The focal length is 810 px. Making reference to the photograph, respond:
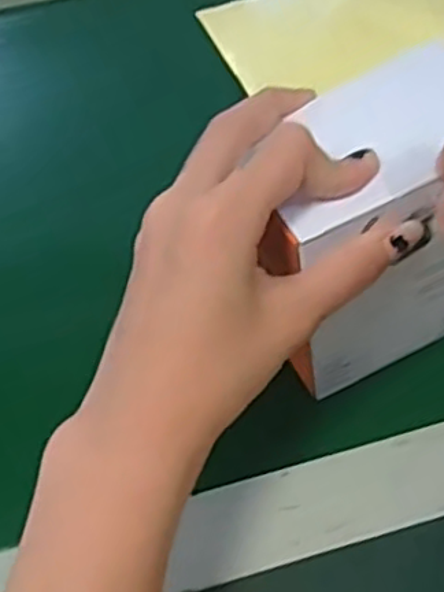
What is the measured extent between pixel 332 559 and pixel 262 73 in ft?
1.009

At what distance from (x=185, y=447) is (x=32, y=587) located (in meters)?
0.060

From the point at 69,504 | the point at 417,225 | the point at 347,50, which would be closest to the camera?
the point at 69,504

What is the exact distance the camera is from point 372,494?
31.7cm

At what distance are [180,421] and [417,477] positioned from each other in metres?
0.118

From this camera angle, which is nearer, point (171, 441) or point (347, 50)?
point (171, 441)

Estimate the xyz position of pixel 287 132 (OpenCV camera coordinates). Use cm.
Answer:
(2.2, -5.4, 26.8)

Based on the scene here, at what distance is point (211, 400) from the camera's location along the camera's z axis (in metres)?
0.263

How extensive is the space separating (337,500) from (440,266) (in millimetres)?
104

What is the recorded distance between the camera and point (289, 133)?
0.267 metres

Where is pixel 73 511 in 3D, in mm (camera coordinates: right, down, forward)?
(-44, 65, 243)

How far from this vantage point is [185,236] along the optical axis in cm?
25.7

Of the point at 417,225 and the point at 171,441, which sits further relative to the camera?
the point at 417,225

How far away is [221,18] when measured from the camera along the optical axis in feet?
1.784

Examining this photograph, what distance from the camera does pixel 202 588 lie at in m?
0.303

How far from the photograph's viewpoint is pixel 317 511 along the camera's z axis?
31.4 centimetres

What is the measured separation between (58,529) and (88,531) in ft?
0.038

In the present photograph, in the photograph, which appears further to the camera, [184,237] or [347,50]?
[347,50]

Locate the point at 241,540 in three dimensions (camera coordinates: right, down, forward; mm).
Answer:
(8, 96, 313)

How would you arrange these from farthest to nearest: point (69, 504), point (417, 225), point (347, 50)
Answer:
point (347, 50) > point (417, 225) > point (69, 504)

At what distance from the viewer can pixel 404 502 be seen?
31.5 centimetres

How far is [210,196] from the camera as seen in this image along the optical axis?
0.262m

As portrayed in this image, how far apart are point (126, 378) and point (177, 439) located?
0.027 meters
